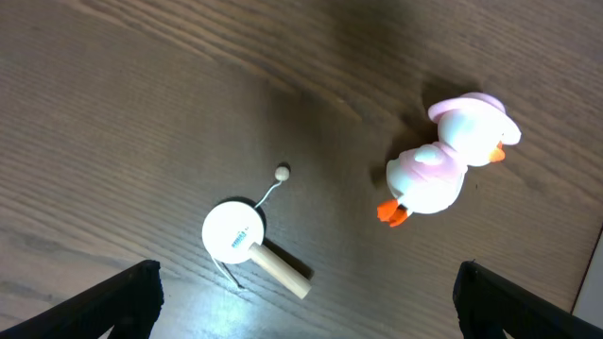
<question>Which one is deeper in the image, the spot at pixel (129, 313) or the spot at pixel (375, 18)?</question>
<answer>the spot at pixel (375, 18)</answer>
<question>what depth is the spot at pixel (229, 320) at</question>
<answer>~258mm</answer>
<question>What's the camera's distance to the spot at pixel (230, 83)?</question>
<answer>~265mm</answer>
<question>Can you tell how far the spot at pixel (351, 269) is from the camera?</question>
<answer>~265mm</answer>
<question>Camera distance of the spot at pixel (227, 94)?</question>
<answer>~265mm</answer>
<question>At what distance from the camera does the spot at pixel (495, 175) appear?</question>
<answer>~274mm</answer>
